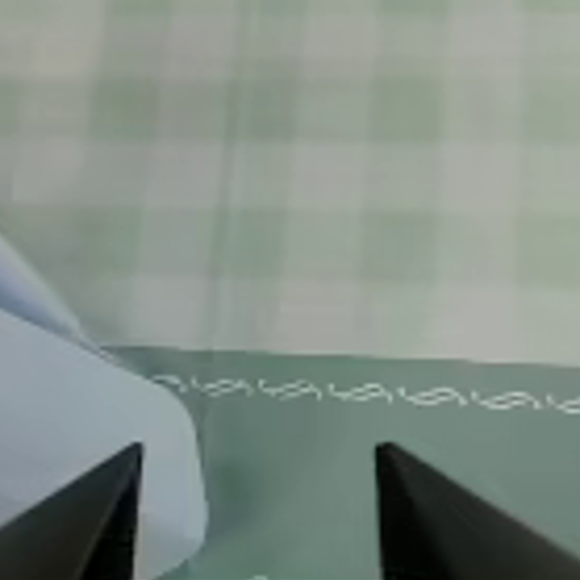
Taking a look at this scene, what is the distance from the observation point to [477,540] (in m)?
0.15

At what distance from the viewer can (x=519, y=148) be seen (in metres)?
0.50

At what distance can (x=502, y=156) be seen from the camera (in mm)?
504

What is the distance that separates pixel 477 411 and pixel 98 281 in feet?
0.69

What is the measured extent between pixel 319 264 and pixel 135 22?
0.19m

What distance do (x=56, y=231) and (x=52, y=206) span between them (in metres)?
0.02

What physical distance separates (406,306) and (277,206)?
0.292 feet

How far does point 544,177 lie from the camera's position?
0.50 m

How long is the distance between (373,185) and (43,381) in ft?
0.65

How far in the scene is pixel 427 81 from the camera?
0.52 meters

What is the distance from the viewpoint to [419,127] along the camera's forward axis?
1.690 feet

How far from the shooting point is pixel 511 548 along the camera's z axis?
143mm

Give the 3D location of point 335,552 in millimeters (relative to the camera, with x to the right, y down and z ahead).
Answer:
(22, 124, 452)

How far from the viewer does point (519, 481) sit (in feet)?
1.48

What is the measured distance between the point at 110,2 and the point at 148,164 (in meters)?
0.11

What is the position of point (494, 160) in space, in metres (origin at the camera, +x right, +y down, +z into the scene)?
(0.106, -0.068, 0.503)

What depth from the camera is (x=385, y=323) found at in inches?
19.04

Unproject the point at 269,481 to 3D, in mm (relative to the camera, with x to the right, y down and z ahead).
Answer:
(-10, 94, 466)
